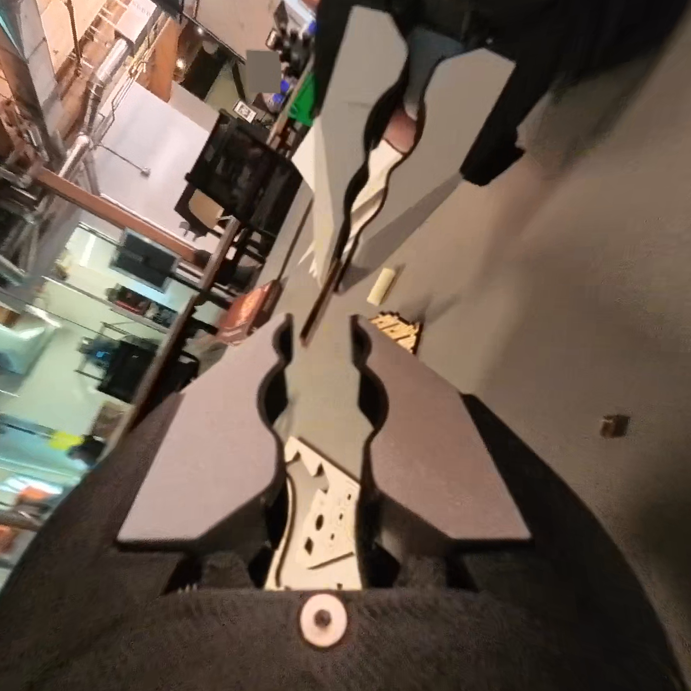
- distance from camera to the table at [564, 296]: 6.3 inches
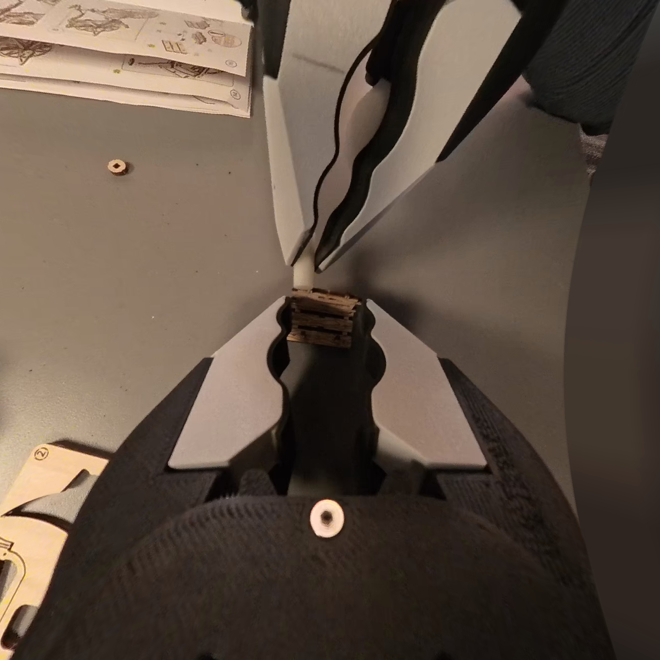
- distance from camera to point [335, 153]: 3.6 inches
